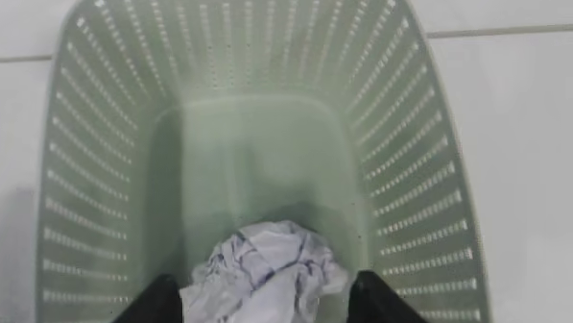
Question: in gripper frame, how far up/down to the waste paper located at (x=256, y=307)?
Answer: down 2.2in

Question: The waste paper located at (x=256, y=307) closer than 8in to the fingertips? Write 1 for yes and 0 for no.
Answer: 1

